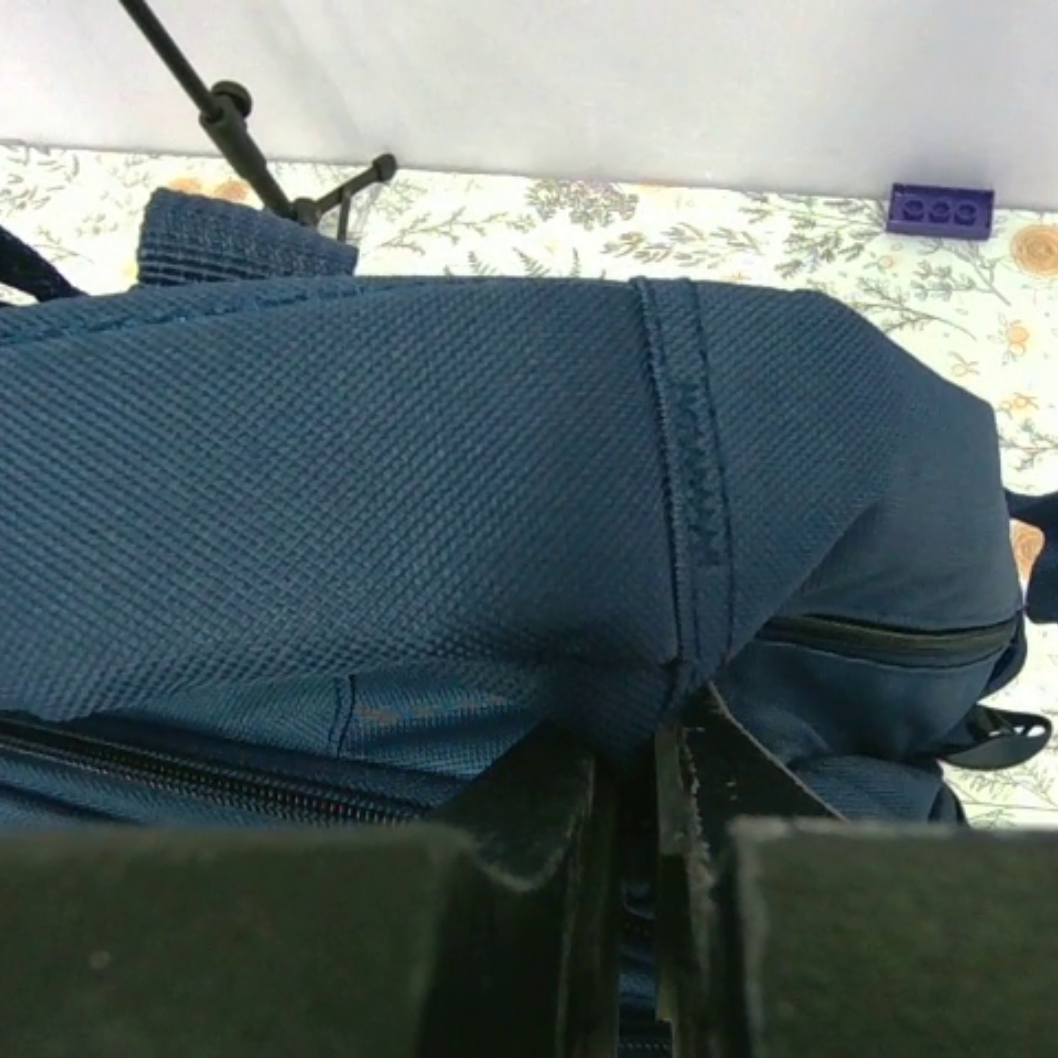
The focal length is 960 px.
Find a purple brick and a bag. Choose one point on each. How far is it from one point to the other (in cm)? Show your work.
Purple brick: pixel (929, 210), depth ~ 60.0 cm
Bag: pixel (184, 549), depth ~ 9.9 cm
Offset in the image plane ~ 31.0 cm
Depth offset = 60.0 - 9.9 = 50.1 cm
Total distance = sqrt(offset in the image plane**2 + depth offset**2) = sqrt(31.0**2 + 50.1**2) = 58.9 cm
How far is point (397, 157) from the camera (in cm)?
68.2
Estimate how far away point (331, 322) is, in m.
0.101
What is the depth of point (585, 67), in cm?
57.4
